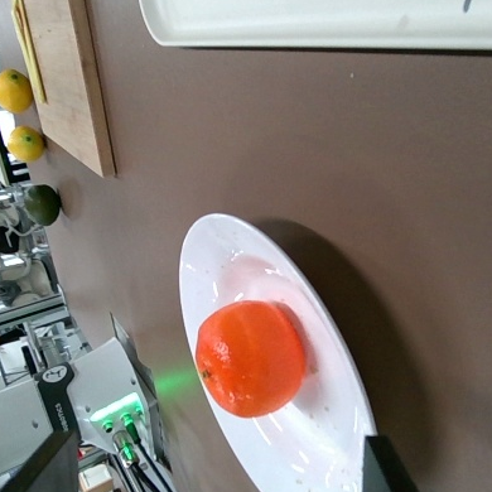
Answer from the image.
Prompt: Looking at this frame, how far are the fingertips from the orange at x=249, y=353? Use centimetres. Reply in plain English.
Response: The straight-line distance between the gripper tips and the orange at x=249, y=353 is 12 cm.

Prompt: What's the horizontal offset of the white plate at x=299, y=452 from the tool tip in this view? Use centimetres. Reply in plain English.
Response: Compared with the fingertips, the white plate at x=299, y=452 sits off to the side by 4 cm to the right.

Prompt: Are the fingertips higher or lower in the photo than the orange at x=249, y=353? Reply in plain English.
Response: In the photo, the fingertips appear lower than the orange at x=249, y=353.

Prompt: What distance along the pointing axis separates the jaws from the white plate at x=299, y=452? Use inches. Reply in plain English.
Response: In the pointing direction, the distance still to close between the jaws and the white plate at x=299, y=452 is 6 in.

